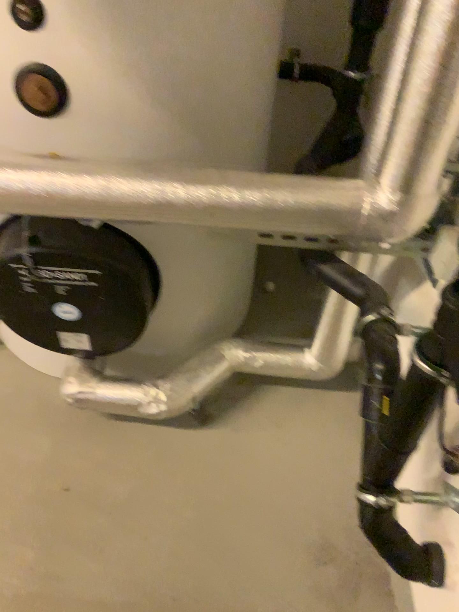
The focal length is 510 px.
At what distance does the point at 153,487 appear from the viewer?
4.43 feet

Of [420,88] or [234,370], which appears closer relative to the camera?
[420,88]

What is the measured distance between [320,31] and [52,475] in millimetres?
1808

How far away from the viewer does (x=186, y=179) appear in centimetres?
92

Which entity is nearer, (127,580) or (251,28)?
(251,28)

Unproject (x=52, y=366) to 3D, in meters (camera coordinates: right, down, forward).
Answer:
(-0.51, 0.19, 1.47)

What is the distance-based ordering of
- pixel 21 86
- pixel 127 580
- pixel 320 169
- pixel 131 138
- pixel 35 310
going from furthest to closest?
pixel 320 169 > pixel 35 310 > pixel 127 580 > pixel 131 138 > pixel 21 86

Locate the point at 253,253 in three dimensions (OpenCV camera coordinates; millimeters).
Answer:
(88, -163, 1804)

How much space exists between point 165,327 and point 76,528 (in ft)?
1.91

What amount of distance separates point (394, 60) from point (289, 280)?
4.11ft

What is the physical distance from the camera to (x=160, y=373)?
1.56 m

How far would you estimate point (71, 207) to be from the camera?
96cm

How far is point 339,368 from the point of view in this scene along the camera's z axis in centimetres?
163

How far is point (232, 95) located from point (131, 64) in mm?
254

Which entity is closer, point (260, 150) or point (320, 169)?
point (260, 150)

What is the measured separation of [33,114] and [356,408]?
121 cm

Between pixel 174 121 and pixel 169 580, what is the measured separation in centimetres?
104

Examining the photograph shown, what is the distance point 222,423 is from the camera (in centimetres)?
152

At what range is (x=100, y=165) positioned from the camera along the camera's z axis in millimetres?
964

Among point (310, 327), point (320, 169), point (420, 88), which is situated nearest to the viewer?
point (420, 88)

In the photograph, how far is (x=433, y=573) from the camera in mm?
896

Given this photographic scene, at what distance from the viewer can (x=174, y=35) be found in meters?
0.99

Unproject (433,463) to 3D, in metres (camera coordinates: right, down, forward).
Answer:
(0.41, 0.33, 1.01)
